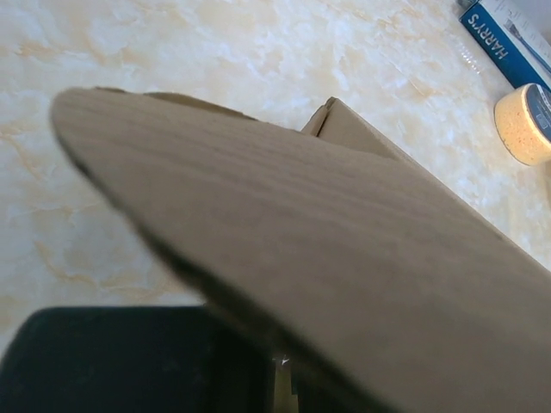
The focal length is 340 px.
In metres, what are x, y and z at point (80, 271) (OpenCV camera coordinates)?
(-0.107, 0.035, 0.179)

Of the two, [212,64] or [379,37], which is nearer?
[212,64]

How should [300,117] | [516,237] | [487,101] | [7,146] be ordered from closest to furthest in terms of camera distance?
[7,146]
[300,117]
[516,237]
[487,101]

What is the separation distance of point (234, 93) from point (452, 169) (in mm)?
247

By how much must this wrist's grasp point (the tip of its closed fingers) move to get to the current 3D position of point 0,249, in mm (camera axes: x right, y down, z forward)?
(-141, 2, 17)

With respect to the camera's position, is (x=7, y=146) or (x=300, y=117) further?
(x=300, y=117)

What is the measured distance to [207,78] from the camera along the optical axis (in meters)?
0.254

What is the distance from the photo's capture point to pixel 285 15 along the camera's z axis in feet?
1.039

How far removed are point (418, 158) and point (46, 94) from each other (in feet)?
1.035

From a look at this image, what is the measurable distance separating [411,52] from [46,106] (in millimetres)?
378

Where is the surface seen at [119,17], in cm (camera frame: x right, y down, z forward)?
(-11.4, -13.5, 23.7)

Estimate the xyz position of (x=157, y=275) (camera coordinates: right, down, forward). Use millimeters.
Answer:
(-72, 40, 195)

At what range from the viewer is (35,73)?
7.86 inches

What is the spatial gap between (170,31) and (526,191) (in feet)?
1.449

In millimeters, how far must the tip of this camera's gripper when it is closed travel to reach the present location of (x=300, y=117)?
166

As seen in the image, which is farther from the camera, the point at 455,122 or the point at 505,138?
the point at 505,138

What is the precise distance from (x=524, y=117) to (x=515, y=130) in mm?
18

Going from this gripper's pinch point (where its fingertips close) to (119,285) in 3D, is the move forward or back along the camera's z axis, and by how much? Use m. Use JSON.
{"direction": "forward", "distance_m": 0.036}

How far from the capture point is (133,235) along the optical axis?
0.643 feet

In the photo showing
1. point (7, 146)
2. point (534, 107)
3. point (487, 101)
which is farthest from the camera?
point (487, 101)

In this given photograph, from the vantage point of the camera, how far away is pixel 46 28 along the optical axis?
21.1 centimetres

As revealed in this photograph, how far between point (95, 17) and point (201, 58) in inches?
2.92

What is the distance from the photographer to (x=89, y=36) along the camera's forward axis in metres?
0.222

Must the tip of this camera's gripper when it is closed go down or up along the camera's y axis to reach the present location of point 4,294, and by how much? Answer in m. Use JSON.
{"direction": "down", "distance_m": 0.023}

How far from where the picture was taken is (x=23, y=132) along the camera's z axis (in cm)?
18.7

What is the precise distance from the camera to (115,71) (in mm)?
223

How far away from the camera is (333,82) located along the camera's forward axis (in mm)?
318
